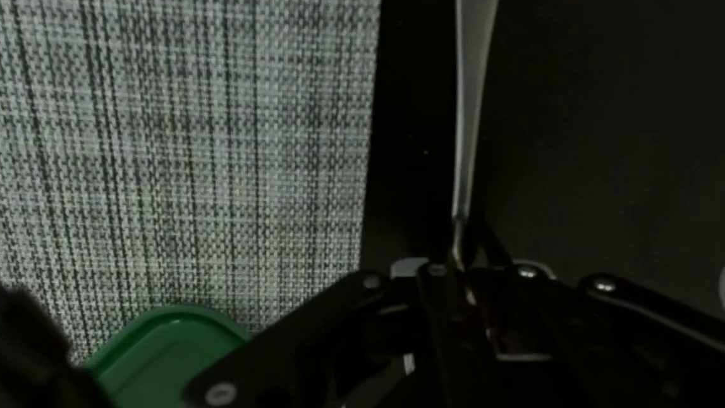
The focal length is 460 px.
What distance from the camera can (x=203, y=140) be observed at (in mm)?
153

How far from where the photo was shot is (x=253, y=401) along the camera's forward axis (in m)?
0.083

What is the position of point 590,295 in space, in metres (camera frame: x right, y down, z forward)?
(0.058, 0.023, 0.116)

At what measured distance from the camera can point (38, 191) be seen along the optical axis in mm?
156

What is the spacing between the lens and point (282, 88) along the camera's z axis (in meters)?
0.148

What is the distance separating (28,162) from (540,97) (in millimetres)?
170

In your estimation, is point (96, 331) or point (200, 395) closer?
point (200, 395)

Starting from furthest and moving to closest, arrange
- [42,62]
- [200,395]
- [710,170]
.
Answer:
[710,170]
[42,62]
[200,395]

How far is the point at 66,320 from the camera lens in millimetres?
175

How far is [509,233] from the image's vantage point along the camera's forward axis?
0.173 metres

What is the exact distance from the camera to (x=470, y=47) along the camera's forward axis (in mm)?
145

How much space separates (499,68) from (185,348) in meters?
0.152

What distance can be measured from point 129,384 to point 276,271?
0.077 meters

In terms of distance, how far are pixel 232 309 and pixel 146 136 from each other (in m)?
0.070

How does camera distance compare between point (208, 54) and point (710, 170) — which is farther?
point (710, 170)

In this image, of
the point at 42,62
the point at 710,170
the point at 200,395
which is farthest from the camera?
the point at 710,170

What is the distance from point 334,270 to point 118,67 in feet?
0.320

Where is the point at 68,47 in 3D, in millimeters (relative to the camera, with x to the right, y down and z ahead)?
(-88, -47, 140)

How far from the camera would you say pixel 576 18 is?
0.146 m

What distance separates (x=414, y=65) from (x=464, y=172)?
4.0cm

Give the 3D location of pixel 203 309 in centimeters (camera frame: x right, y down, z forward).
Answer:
(-5.8, 3.8, 17.0)

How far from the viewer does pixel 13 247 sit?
0.163 meters

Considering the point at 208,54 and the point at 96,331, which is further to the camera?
the point at 96,331
